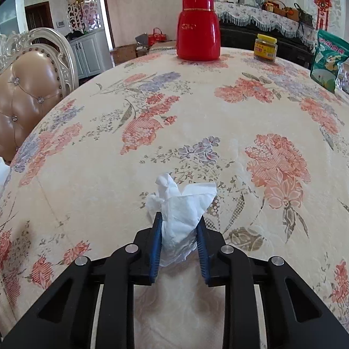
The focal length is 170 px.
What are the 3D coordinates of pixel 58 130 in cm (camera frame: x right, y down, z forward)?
(-21.4, -8.1, 24.1)

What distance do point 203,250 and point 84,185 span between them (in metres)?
0.15

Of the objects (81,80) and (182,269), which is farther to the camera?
(81,80)

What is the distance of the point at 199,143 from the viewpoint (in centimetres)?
19.1

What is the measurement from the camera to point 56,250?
0.12 metres

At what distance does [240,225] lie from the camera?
0.13 metres

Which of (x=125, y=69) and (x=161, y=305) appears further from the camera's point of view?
(x=125, y=69)

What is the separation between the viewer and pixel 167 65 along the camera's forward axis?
38.4cm

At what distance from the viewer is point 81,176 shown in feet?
0.57

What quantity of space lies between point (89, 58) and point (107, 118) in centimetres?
309.0

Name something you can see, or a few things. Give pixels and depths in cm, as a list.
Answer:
- crumpled tissue [181,212]: 10.1 cm

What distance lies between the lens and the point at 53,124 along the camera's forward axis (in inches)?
10.21

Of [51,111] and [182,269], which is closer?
[182,269]

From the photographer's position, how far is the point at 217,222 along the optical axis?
13.4 cm

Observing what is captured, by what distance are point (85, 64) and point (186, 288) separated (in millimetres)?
3421

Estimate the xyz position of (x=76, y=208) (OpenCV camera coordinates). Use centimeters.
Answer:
(-10.4, 3.5, 15.0)

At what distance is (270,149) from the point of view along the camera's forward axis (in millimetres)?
181

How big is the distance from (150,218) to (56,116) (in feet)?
1.07
